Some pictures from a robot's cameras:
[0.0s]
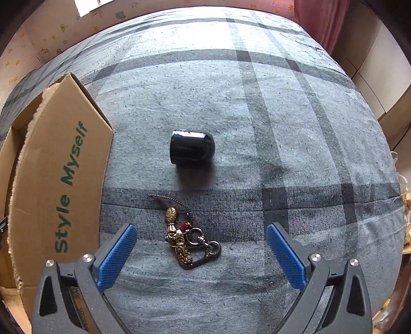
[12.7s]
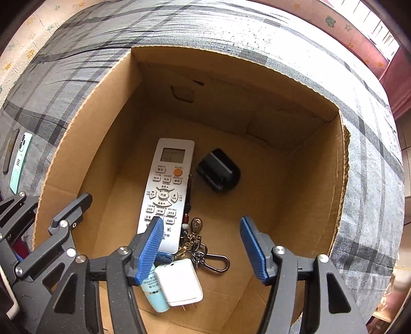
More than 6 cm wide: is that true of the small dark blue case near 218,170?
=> No.
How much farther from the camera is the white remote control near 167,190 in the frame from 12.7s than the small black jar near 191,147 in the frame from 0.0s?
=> 2.2 cm.
